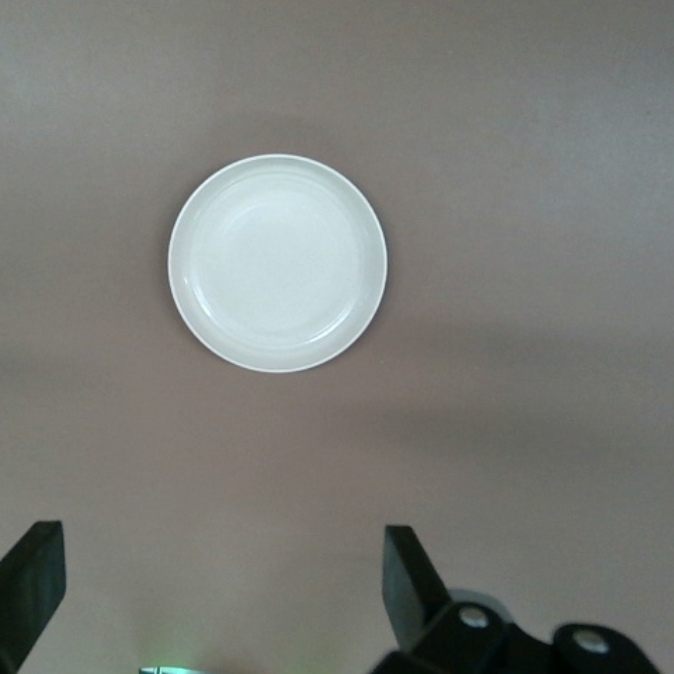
The end effector points straight at the beige plate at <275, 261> after shifting 0.02 m to the right and 0.09 m up.
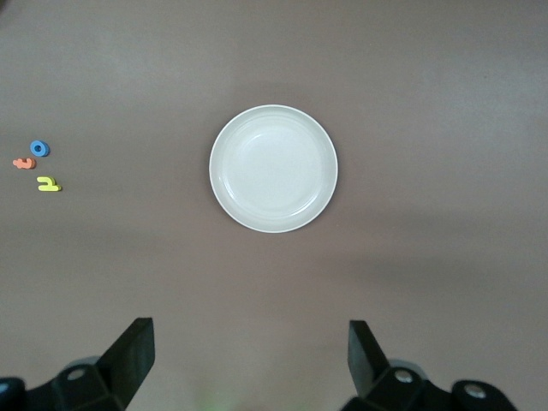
The end effector points straight at the beige plate at <274, 168> after shifting 0.01 m to the right and 0.08 m up.
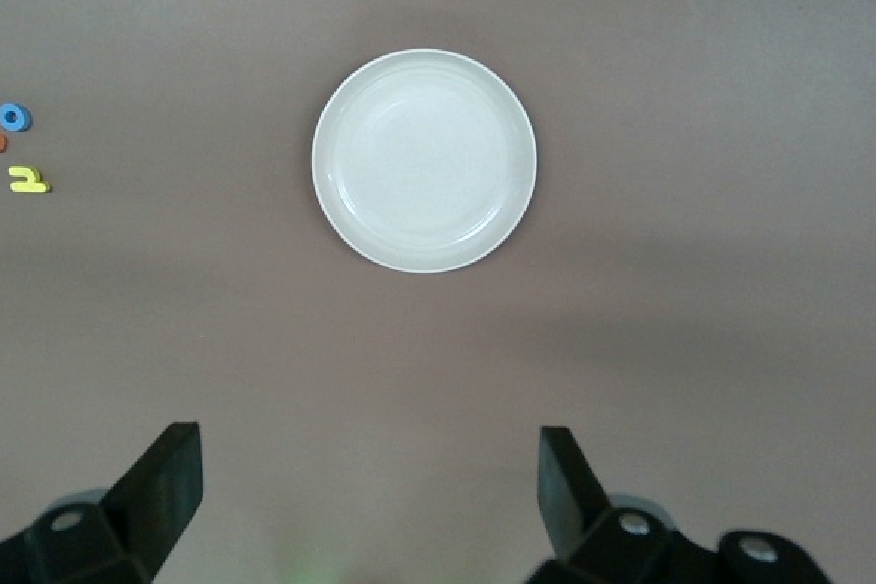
The end effector points straight at the beige plate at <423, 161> after shifting 0.02 m to the right and 0.08 m up.
